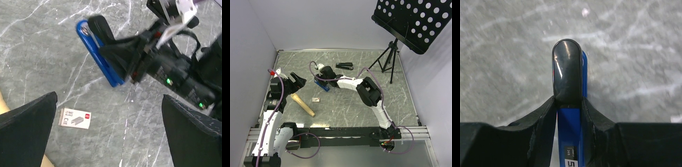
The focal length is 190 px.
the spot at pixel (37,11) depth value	325 millimetres.
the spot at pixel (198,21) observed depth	501 millimetres.
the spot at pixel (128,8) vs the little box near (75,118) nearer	The little box near (75,118).
